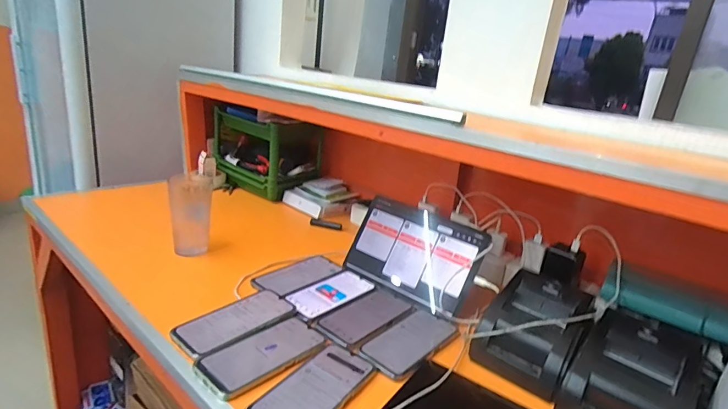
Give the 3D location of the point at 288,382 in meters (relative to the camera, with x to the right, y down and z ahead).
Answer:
(-0.094, 0.223, 0.527)

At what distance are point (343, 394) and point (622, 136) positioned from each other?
679 millimetres

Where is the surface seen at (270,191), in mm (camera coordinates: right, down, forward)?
(-259, -36, 1168)

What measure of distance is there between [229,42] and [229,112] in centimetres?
42.5

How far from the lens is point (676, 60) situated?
2.03m

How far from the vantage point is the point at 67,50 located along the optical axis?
1169mm

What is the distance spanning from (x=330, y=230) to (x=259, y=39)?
0.88 metres

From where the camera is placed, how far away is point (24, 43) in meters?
1.65

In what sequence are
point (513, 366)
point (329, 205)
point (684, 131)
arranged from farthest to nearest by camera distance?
point (329, 205)
point (684, 131)
point (513, 366)

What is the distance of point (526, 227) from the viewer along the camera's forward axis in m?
0.84

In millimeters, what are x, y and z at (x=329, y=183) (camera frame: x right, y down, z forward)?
(-97, -59, 1172)

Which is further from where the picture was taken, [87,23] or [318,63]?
[318,63]

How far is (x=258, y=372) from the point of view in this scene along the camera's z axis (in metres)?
0.54

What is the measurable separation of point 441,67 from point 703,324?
0.72 metres

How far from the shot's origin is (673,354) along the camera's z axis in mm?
532

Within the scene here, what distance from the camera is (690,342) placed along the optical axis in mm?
541

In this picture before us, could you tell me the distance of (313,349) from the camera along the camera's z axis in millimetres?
589

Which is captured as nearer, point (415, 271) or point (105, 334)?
point (415, 271)

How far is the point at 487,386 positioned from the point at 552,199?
533 millimetres

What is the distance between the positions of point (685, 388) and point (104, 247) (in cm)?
133.3

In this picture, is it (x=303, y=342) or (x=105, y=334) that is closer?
(x=303, y=342)

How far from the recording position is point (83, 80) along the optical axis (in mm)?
1191

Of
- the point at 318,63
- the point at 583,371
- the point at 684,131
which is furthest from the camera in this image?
the point at 318,63
